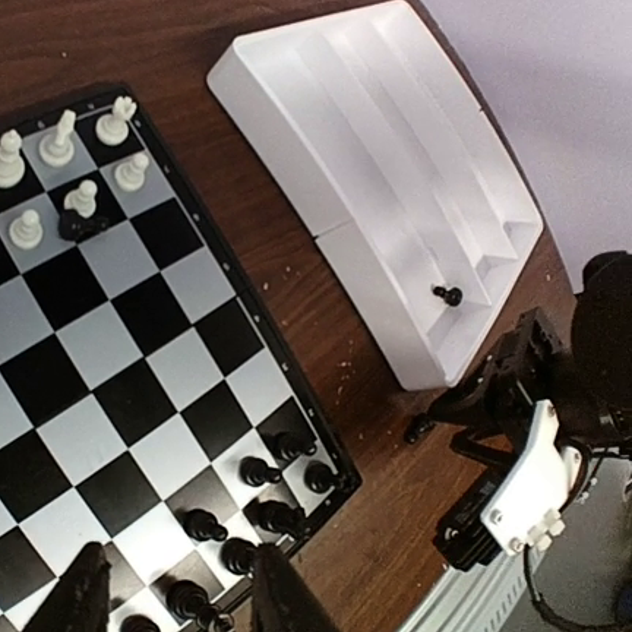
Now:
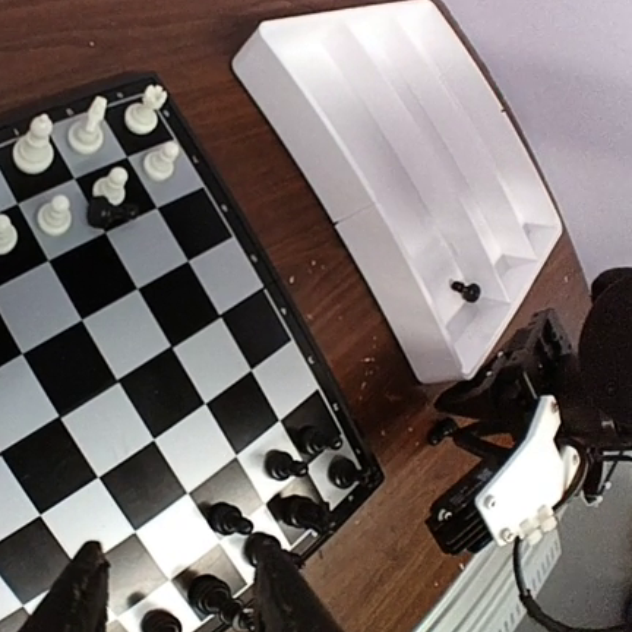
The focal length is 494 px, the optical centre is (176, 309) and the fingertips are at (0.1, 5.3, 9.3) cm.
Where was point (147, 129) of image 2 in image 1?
[118, 140]
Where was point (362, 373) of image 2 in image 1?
[338, 378]
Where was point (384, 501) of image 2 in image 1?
[362, 504]
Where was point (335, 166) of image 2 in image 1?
[308, 173]
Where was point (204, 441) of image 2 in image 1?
[178, 449]
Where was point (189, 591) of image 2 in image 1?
[167, 597]
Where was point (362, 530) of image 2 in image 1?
[341, 533]
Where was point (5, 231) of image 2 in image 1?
out of view
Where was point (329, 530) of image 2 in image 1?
[305, 535]
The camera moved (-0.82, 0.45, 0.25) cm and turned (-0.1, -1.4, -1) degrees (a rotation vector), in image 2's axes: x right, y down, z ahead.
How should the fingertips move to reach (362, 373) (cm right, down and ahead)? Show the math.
In image 1: (338, 378)
Lens distortion: too large to triangulate
Depth by eye ≈ 30.0 cm
Right of the camera ≈ 11.9 cm
Down from the camera ≈ 4.1 cm
Offset = (right, down, depth) − fingertips = (11.9, 4.1, 30.0) − (0.1, 5.3, 9.3) = (11.8, -1.2, 20.7) cm
Between the fingers? no
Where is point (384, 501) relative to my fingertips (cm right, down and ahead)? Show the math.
In image 1: (362, 504)
Lens distortion: too large to triangulate
Depth by eye ≈ 29.0 cm
Right of the camera ≈ 13.7 cm
Down from the camera ≈ 12.6 cm
Offset = (right, down, depth) − fingertips = (13.7, 12.6, 29.0) − (0.1, 5.3, 9.3) = (13.6, 7.3, 19.7) cm
Between the fingers? no
